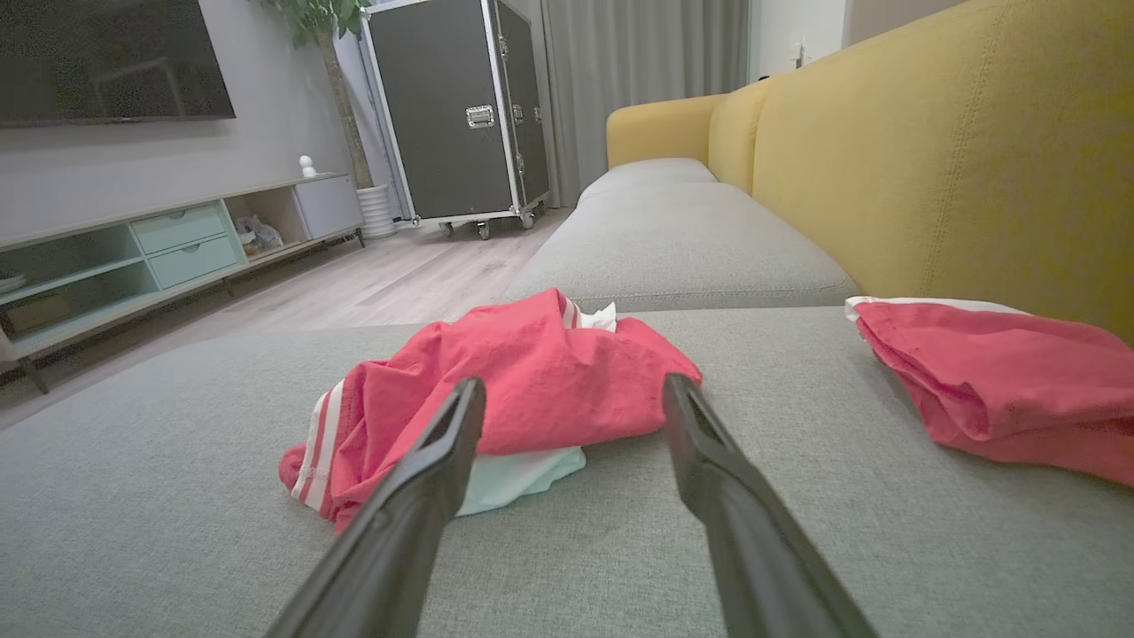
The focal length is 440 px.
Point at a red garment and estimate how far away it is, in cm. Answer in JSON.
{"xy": [572, 379], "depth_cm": 22.9}
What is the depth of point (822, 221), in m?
0.809
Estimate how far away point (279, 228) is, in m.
2.528
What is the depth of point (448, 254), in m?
2.510
